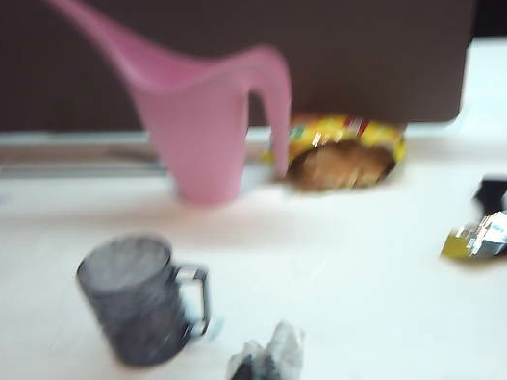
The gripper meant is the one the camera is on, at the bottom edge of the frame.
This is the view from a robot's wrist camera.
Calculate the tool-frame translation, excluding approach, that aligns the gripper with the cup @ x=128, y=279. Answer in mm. left 145 mm, down 181 mm
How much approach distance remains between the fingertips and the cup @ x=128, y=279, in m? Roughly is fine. 0.22 m
